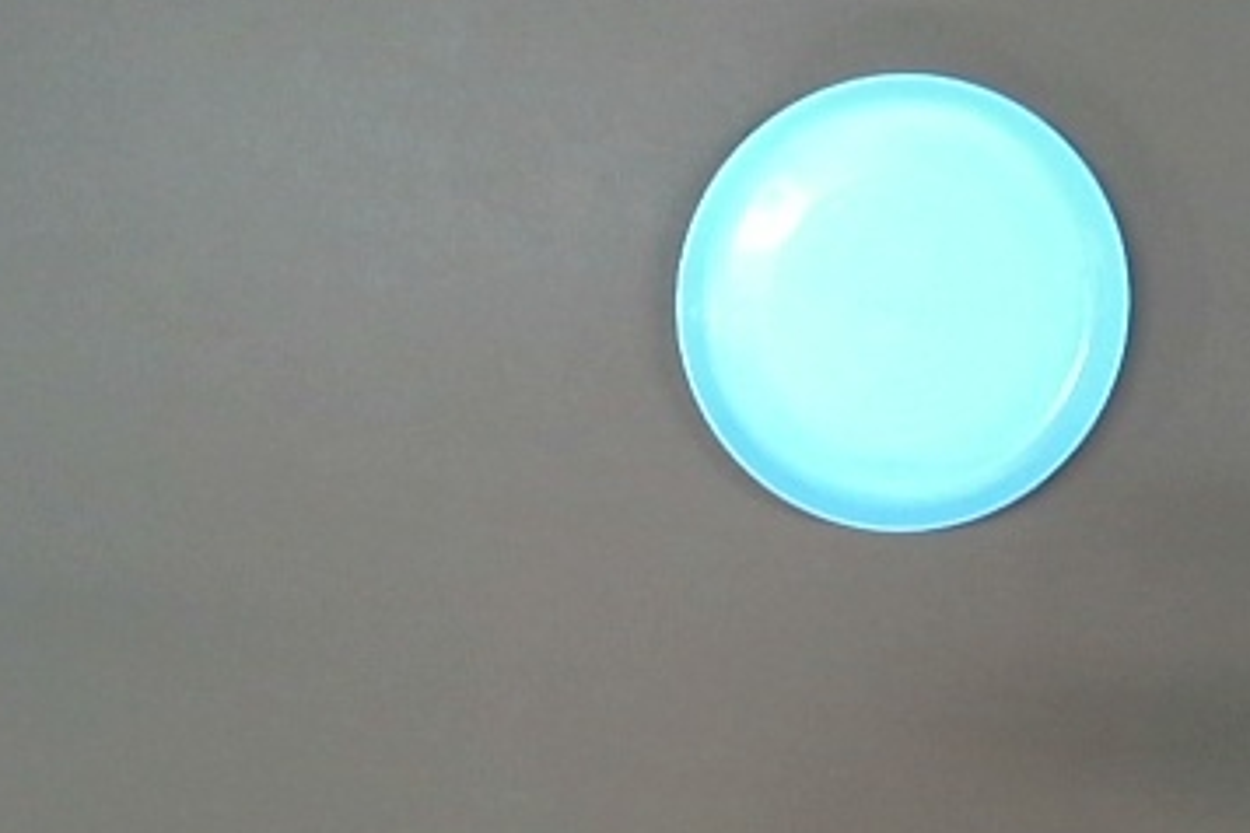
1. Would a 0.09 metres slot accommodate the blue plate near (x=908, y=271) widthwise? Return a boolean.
false
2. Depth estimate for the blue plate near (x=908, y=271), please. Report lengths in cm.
56.5 centimetres
